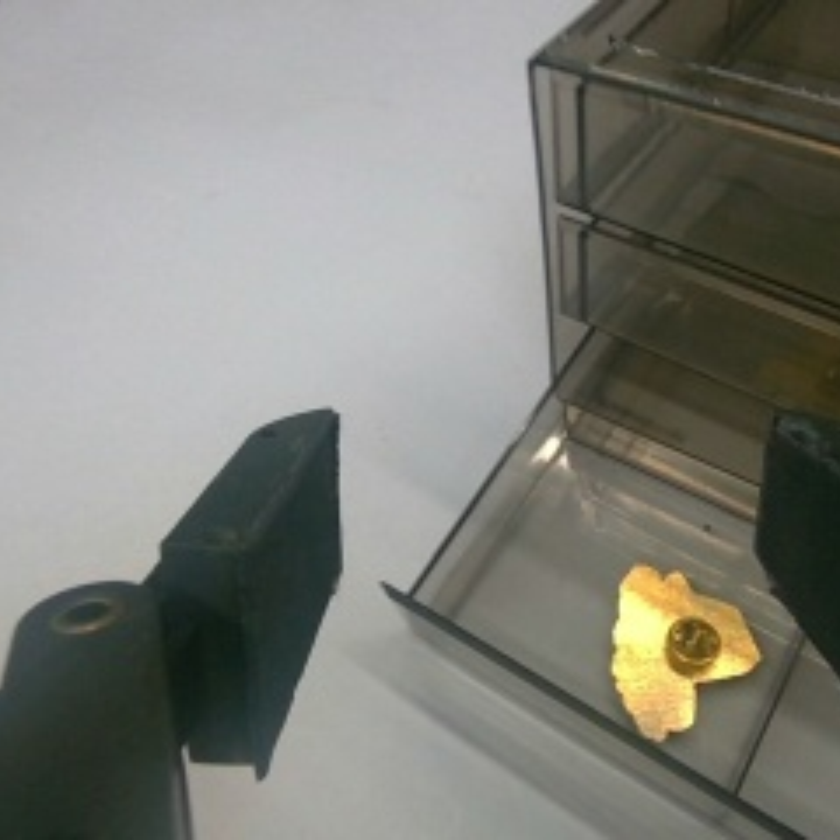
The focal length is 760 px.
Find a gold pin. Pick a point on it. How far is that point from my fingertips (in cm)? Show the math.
Where the fingertips would meet: pixel (541, 477), depth ≈ 11.2 cm
Gold pin: pixel (680, 635), depth ≈ 17.0 cm
Forward = object depth - fingertip depth = 17.0 - 11.2 = 5.8 cm
Right of the fingertips ≈ 3.6 cm
Down from the fingertips ≈ 4.0 cm
Straight-line distance = sqrt(forward^2 + right^2 + down^2) = sqrt(5.8^2 + 3.6^2 + 4.0^2) = 7.9 cm
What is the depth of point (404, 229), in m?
0.27
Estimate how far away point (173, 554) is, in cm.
6.9
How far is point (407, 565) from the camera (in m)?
0.20
